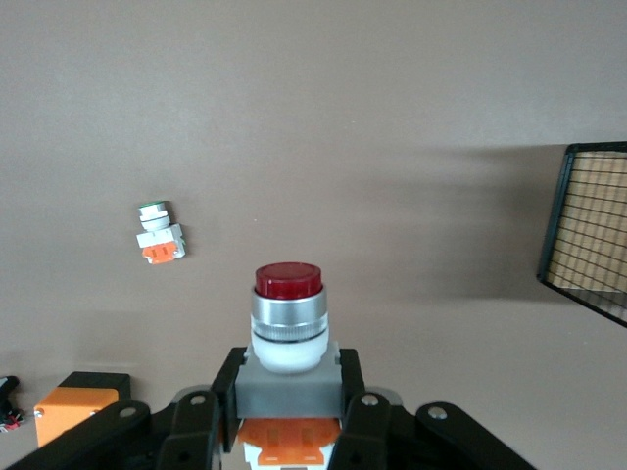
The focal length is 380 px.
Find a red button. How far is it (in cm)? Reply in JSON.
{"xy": [281, 281], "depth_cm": 12.6}
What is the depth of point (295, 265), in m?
0.14
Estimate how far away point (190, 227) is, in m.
0.42
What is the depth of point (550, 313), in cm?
45.2
